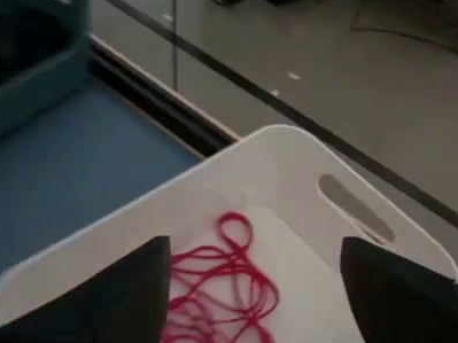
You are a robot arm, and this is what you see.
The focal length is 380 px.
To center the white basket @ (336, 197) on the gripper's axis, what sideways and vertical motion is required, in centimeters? Shift 5.9 cm right and 3.3 cm down.
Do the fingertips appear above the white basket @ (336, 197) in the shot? No.
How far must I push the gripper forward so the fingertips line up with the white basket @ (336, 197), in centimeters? The white basket @ (336, 197) is 12.3 cm ahead.
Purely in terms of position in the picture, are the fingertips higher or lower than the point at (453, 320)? The fingertips are higher in the picture.
